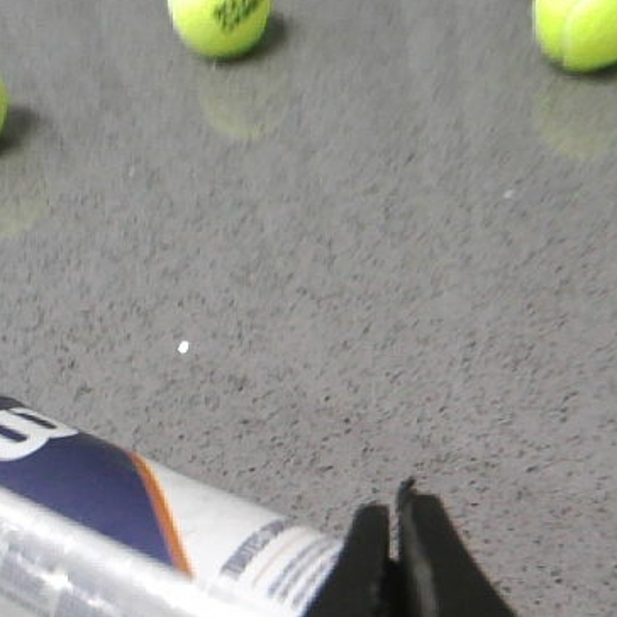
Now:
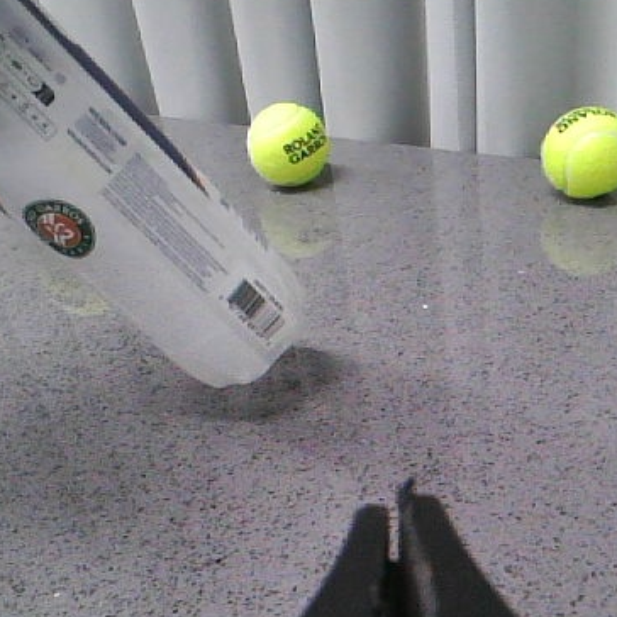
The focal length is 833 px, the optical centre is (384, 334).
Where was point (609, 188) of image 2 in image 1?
[616, 57]
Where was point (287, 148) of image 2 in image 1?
[217, 13]
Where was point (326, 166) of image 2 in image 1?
[268, 26]
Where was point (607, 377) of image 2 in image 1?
[611, 364]
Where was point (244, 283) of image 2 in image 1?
moved
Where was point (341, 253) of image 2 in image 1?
[292, 166]
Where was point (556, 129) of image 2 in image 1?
out of view
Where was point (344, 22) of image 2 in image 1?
out of view
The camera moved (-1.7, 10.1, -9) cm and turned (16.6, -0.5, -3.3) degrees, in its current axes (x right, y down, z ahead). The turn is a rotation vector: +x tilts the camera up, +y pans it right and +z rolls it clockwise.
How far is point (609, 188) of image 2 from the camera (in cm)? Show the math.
Same point in image 1: (616, 57)
Lens distortion: small
Corrected for the turn = (616, 57) rotated by (-16.6, 0.5, 3.3) degrees = (620, 321)
Shift in y = 321 - 188 = 133 px
Pixels from centre = 321 - 334 = -13 px
Depth = (focal length * move down - pixels from centre * move ahead) / shift = (833 * 10.1 - (-13) * (-9)) / 133 = (8413.3 - 117) / 133 = 8296.3 / 133 = 62.4 cm
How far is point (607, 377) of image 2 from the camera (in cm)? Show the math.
Same point in image 1: (611, 364)
Lens distortion: small
Corrected for the turn = (611, 364) rotated by (-16.6, 0.5, 3.3) degrees = (623, 630)
Shift in y = 630 - 377 = 253 px
Pixels from centre = 630 - 334 = 296 px
Depth = (focal length * move down - pixels from centre * move ahead) / shift = (833 * 10.1 - 296 * (-9)) / 253 = (8413.3 - (-2664)) / 253 = 11077.3 / 253 = 43.8 cm
